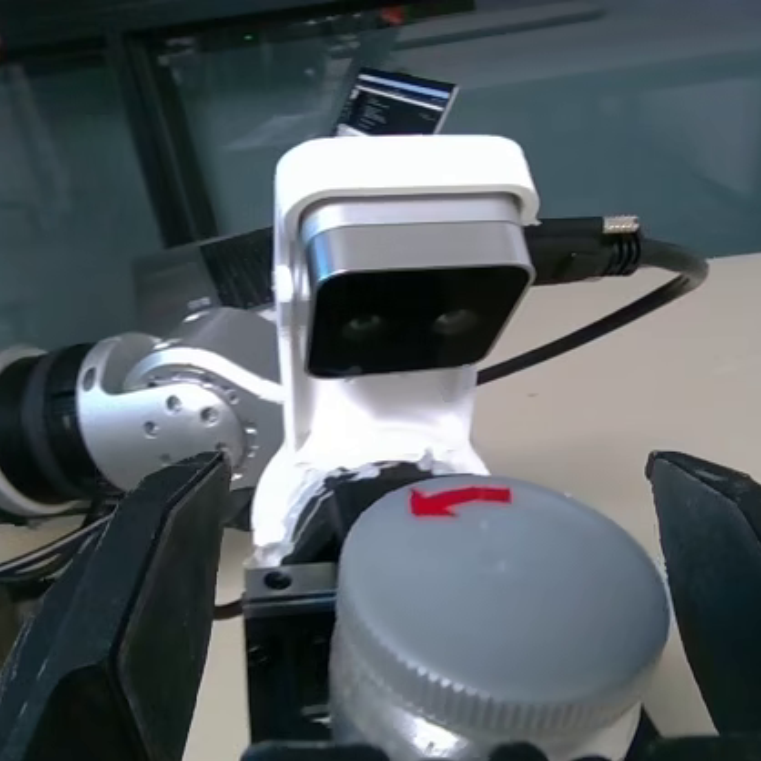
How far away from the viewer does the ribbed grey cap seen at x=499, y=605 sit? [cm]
~10.1 centimeters
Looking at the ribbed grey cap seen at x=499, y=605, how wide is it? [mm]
~47 millimeters
